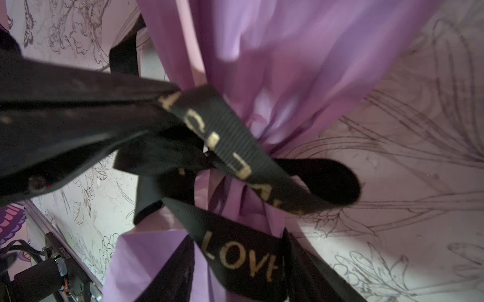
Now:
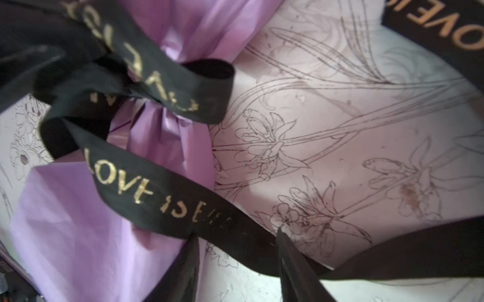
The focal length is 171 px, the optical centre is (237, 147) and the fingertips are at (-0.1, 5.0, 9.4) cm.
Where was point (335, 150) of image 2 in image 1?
[412, 224]
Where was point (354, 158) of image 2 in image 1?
[437, 238]
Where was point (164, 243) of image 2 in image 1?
out of view
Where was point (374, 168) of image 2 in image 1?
[463, 254]
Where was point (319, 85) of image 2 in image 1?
[398, 151]
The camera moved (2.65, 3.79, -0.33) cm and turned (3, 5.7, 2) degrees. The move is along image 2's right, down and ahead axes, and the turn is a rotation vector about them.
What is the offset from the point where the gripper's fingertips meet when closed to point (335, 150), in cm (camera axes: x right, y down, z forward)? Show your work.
In image 1: (412, 224)
Lens distortion: small
Corrected for the turn = (412, 224) rotated by (-3, -5.7, -2) degrees = (386, 222)
Disparity in y = 222 - 150 = 72 px
Pixels from centre = 222 - 147 = 75 px
Depth = (focal length · move down - pixels from centre · move ahead) / disparity = (171 · 3.79 - 75 · (-0.33)) / 72 = (648.09 - (-24.75)) / 72 = 672.84 / 72 = 9.3 cm
Right of the camera = (x - centre x) · depth / focal length = (335 - 237) · 9.3 / 171 = 5.3 cm
Down from the camera = (y - centre y) · depth / focal length = (150 - 147) · 9.3 / 171 = 0.2 cm
Offset = (right, down, depth) - fingertips = (5.3, 0.2, 9.3) - (-0.1, 5.0, 9.4) = (5.4, -4.8, -0.1) cm
Would closing now pinch that exact spot? no
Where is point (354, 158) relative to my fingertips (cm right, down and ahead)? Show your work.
In image 1: (437, 238)
Lens distortion: small
Corrected for the turn = (437, 238) rotated by (-3, -5.7, -2) degrees = (408, 233)
Disparity in y = 233 - 158 = 75 px
Pixels from centre = 233 - 147 = 86 px
Depth = (focal length · move down - pixels from centre · move ahead) / disparity = (171 · 3.79 - 86 · (-0.33)) / 75 = (648.09 - (-28.38)) / 75 = 676.47 / 75 = 9.0 cm
Right of the camera = (x - centre x) · depth / focal length = (354 - 237) · 9.0 / 171 = 6.2 cm
Down from the camera = (y - centre y) · depth / focal length = (158 - 147) · 9.0 / 171 = 0.6 cm
Offset = (right, down, depth) - fingertips = (6.2, 0.6, 9.0) - (-0.1, 5.0, 9.4) = (6.3, -4.4, -0.4) cm
Would closing now pinch that exact spot? no
